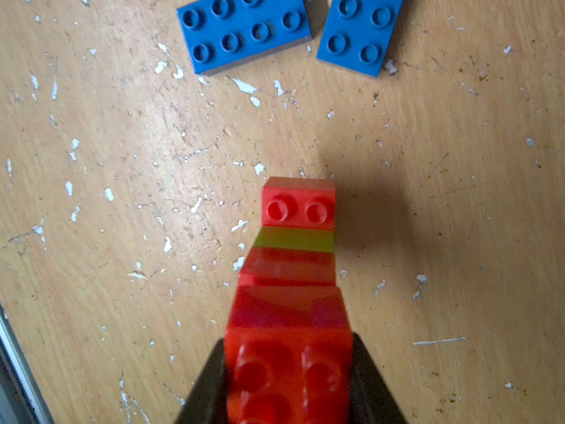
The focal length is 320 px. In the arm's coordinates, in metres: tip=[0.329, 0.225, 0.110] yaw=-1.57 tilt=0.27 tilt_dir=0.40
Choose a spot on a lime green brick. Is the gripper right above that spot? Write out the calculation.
Lime green brick: pixel (276, 237)
Going straight down, the gripper lands at: (278, 354)
Offset right in the image ≈ -0.004 m
Offset up in the image ≈ 0.022 m
Image right, in the arm's axes = (cos(yaw), sin(yaw)) = (cos(-1.57), sin(-1.57)) = (0.001, -1.000)
Image up, in the arm's axes = (-sin(yaw), cos(yaw)) = (1.000, 0.001)
Move = offset right * image right + offset up * image up = -0.004 * (0.001, -1.000) + 0.022 * (1.000, 0.001) = (0.022, 0.004) m
Goal = tip + move = (0.329, 0.225) + (0.022, 0.004) = (0.351, 0.229) m
Length of the move = sqrt(0.022^2 + 0.004^2) = 0.022 m
Lined up (within 0.02 m)? 0.022 >= 0.02, so no
